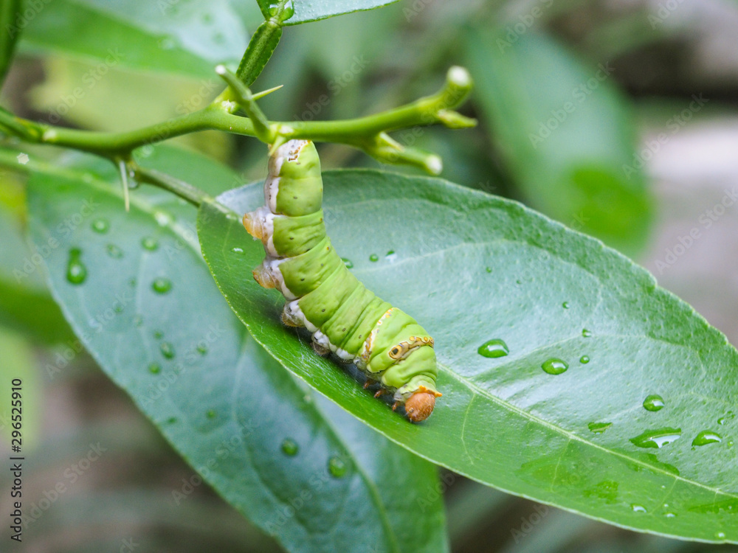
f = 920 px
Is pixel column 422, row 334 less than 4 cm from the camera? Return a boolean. False
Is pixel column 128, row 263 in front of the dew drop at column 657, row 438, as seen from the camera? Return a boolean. False
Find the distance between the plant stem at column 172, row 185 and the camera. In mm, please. 119 mm.
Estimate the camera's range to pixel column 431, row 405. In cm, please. 10.8 cm.
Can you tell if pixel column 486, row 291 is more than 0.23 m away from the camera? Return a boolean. False
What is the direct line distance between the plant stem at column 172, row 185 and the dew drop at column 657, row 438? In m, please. 0.067 m.
